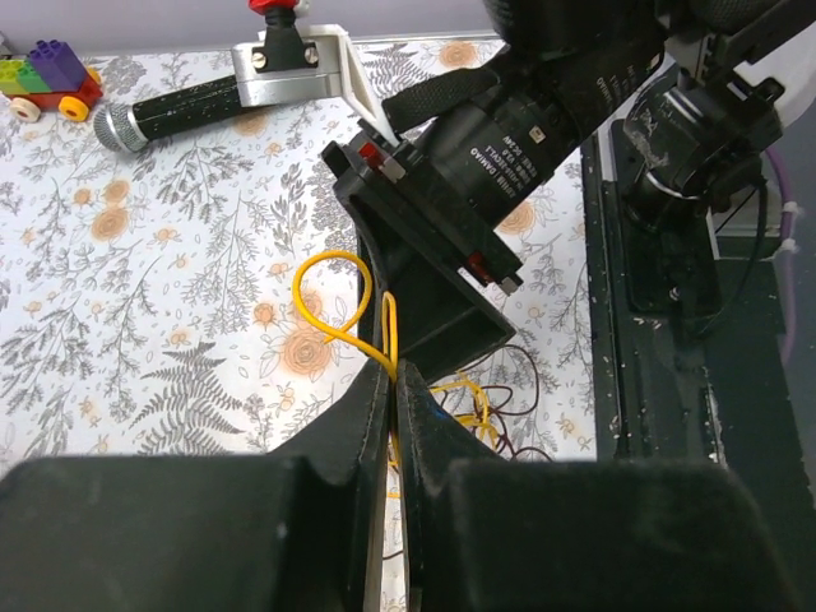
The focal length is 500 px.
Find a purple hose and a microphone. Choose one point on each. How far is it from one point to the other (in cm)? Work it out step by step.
Purple hose: pixel (788, 217), depth ≈ 42.3 cm
Microphone: pixel (125, 128), depth ≈ 50.8 cm
Gap in the image plane ≈ 62.3 cm
Depth gap = 50.8 - 42.3 = 8.5 cm
Total distance = √(gap in the image plane² + depth gap²) = √(62.3² + 8.5²) = 62.9 cm
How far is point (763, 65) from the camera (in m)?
0.295
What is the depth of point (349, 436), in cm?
8.6
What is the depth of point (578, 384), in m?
0.390
